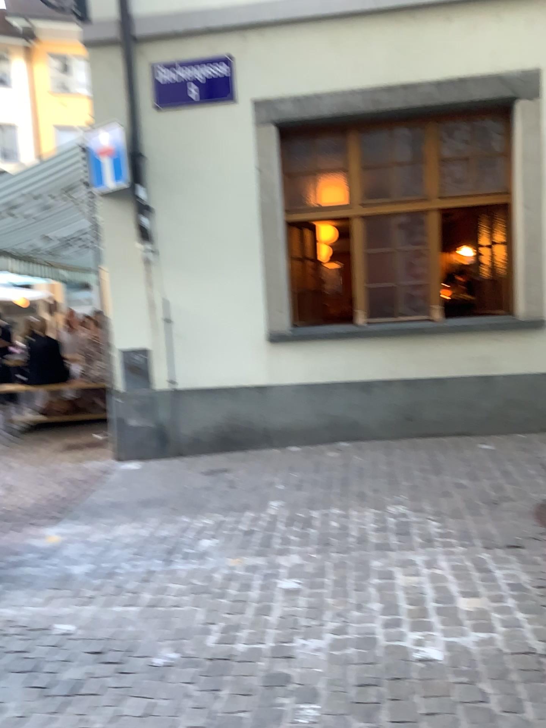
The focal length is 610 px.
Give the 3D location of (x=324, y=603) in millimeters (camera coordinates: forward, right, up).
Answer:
(2738, 237, -1117)

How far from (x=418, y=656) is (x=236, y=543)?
151cm

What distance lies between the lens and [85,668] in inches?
93.8

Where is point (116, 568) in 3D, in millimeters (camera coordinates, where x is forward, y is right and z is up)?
(3377, -866, -1187)

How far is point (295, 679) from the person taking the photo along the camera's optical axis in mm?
2195

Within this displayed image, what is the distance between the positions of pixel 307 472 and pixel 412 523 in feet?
4.53

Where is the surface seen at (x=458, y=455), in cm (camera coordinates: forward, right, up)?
(487, 150, -80)

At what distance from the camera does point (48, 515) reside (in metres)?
4.46

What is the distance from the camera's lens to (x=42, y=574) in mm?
3418

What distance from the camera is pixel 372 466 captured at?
15.8 ft

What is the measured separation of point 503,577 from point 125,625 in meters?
1.75

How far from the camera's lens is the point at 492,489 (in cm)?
402

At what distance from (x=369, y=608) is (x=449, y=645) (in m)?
0.42

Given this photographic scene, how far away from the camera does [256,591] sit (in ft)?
9.58

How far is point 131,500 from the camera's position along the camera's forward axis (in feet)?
15.1

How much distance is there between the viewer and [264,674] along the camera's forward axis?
88.4 inches
